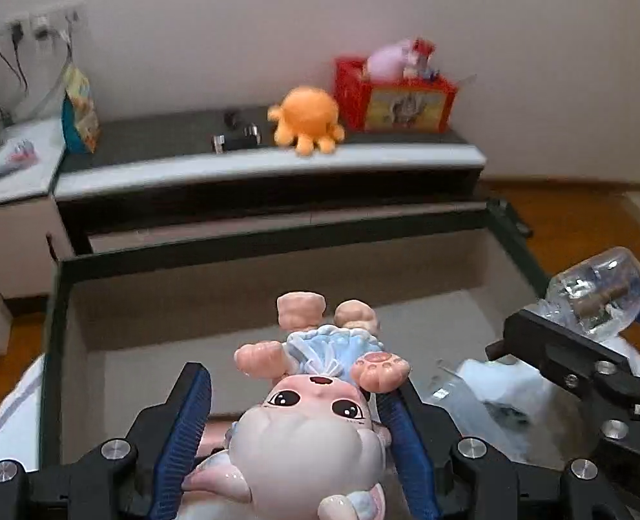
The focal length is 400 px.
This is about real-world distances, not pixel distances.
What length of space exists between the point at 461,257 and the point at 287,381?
20.6 cm

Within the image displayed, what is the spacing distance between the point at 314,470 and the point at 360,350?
41mm

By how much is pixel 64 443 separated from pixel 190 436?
10.3cm

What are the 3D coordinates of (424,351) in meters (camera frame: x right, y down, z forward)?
(0.065, 0.056, 0.236)

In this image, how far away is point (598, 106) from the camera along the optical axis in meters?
1.572

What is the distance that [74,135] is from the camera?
84.3cm

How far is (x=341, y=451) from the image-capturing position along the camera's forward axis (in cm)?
7.9

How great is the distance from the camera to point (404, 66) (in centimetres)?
103.8

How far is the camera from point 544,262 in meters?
1.440

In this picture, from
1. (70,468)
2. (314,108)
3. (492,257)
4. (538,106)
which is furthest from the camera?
(538,106)

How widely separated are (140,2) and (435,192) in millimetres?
999

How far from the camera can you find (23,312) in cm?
96.6

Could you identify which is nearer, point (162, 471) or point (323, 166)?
point (162, 471)

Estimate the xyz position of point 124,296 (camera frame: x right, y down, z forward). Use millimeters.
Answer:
(-107, 20, 201)

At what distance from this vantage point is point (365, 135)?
1073 millimetres

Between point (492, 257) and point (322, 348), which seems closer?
point (322, 348)

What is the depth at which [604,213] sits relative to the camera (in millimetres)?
1854
